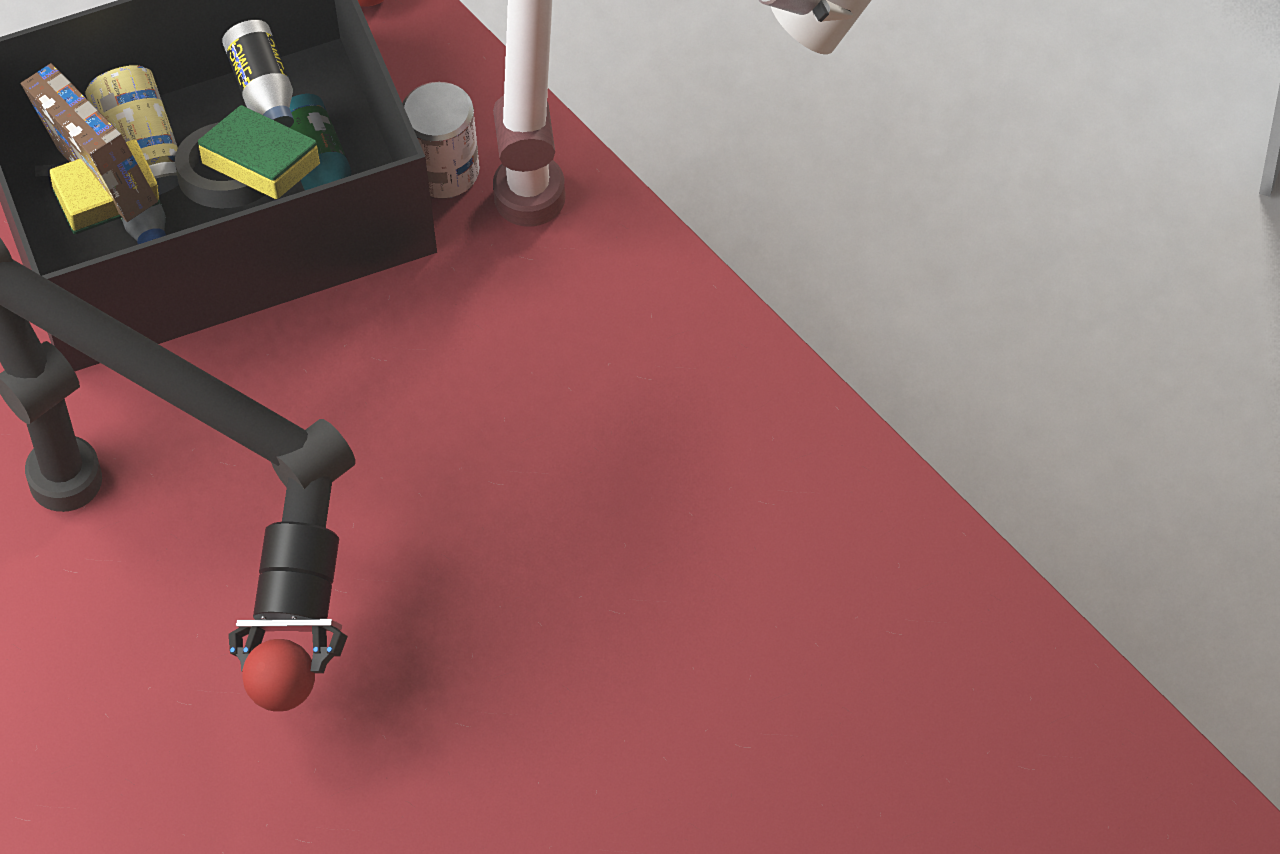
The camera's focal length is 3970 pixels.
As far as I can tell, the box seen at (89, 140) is 3.89 m from the camera.
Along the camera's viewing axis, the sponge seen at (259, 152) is 3.94 m out.
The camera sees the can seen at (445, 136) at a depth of 4.00 m.
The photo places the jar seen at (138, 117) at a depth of 4.00 m.
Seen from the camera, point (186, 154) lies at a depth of 3.99 m.
